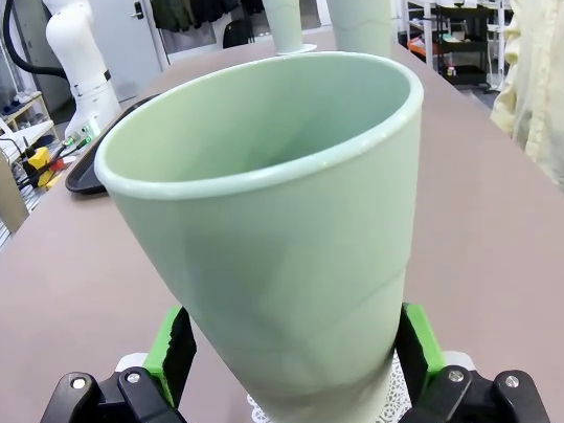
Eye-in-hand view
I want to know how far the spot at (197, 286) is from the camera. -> It's roughly 7.8 cm from the lens.
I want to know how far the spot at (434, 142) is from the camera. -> It's roughly 36.8 cm from the lens.
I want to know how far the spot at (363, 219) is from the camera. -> It's roughly 7.0 cm from the lens.
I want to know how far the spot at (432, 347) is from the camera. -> It's roughly 10.5 cm from the lens.
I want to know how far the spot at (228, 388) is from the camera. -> It's roughly 19.6 cm from the lens.
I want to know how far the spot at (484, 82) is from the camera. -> It's roughly 270.1 cm from the lens.
